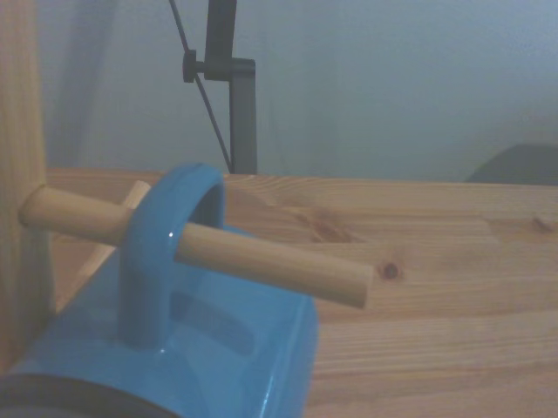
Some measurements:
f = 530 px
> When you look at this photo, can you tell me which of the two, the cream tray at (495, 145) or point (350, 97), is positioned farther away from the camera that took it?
Not in this picture.
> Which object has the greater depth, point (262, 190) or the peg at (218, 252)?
point (262, 190)
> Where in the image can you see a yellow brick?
Can't see any yellow brick.
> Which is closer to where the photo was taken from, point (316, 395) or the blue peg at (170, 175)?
Not visible.
